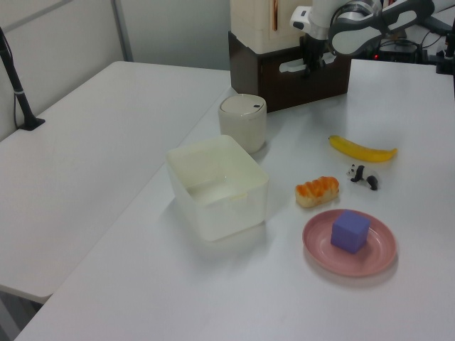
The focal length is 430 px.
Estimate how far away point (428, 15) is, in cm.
95.8
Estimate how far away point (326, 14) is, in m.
1.137
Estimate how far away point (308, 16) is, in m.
1.205
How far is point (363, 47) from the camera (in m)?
1.077
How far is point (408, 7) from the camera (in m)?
0.958
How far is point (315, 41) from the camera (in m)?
1.240
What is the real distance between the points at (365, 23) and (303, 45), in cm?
34.3
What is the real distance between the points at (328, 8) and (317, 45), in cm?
14.4
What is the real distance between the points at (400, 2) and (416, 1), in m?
0.036
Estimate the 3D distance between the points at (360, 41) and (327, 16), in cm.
13.8
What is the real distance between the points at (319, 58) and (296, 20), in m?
0.145
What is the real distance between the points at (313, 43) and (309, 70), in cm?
14.1
